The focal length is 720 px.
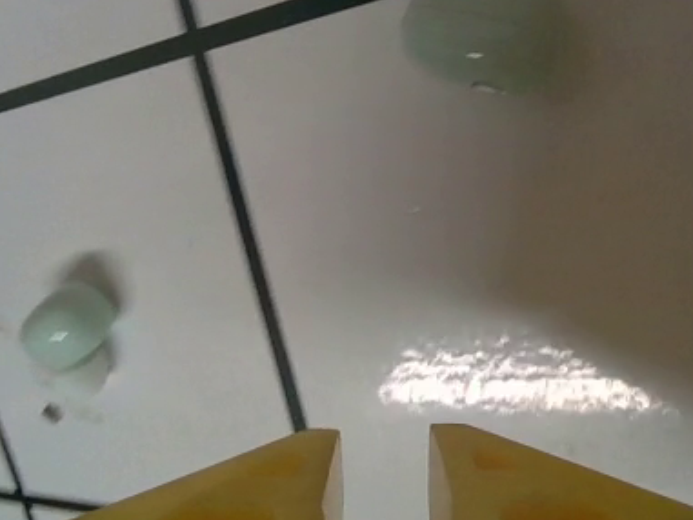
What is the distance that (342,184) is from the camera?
0.386ft

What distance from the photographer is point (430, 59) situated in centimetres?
9.7

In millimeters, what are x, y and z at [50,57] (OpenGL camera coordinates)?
(-59, 40, -141)

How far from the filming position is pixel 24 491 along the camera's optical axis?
0.654ft

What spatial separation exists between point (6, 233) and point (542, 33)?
13.1 centimetres

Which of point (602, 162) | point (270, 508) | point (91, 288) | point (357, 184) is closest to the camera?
point (270, 508)

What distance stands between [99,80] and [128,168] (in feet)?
0.06

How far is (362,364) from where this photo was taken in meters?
0.13

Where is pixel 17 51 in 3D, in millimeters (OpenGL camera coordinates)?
(-67, 43, -145)

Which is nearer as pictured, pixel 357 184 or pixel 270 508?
pixel 270 508

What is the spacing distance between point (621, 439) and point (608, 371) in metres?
0.01

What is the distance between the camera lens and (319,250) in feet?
0.41

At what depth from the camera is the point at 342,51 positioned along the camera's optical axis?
0.11 m

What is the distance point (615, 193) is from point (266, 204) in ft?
0.19

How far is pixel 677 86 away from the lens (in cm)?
8.8

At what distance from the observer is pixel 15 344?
0.18 metres

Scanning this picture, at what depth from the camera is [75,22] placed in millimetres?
135

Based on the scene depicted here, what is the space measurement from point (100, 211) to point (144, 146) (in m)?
0.02

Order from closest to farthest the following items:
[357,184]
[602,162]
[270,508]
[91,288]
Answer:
[270,508] → [602,162] → [357,184] → [91,288]

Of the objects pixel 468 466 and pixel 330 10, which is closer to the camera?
pixel 468 466

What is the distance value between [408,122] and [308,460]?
2.07 inches

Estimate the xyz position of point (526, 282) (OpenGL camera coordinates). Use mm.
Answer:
(27, -3, -107)
